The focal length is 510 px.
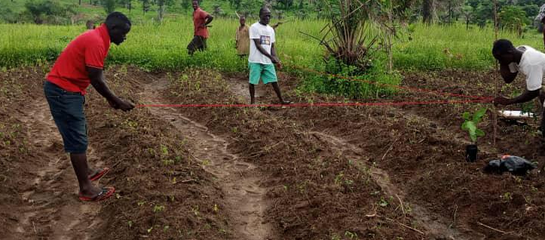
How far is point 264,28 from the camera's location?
8.09m

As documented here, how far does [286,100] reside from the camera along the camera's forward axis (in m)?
9.24

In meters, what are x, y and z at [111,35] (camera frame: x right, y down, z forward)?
(-1.51, -0.80, 4.88)

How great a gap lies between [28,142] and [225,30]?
10.7 metres

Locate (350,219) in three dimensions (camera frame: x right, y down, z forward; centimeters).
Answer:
(66, 84, 427)

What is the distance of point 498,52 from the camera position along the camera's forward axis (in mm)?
4914

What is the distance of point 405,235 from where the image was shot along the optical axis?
13.5ft

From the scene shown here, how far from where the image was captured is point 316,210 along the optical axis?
456 centimetres

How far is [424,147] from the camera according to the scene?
6.09 m

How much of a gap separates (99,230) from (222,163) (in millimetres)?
1928

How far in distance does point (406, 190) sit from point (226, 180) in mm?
1960

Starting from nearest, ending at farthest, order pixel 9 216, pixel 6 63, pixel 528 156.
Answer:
pixel 9 216, pixel 528 156, pixel 6 63

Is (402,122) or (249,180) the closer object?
(249,180)

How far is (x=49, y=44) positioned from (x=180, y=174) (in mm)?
10439

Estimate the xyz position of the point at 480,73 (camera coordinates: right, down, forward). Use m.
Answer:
(5.10, -1.14, 12.06)

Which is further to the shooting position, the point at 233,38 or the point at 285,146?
the point at 233,38

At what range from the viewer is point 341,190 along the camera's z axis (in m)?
4.91

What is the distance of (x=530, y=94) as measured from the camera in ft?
16.1

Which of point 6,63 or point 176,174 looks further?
point 6,63

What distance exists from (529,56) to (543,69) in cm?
19

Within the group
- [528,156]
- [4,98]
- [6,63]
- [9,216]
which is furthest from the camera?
[6,63]

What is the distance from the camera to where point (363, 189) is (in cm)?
496

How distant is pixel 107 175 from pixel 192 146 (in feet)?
4.33
